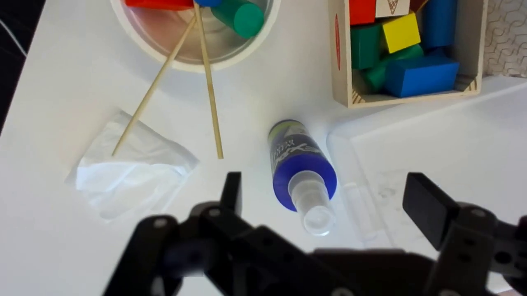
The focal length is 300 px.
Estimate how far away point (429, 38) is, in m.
0.330
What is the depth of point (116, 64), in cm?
33.4
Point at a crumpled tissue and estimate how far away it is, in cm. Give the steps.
Location: (132, 164)
Opposite edges: (90, 145), (169, 201)
Apparent size = √((169 − 90)² + (201 − 145)²) = 97 px
Physical size ≈ 11.2 cm
Depth = focal length × physical size / apparent size = 300 × 11.2 / 97 = 34.6 cm
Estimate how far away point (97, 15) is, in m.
0.319
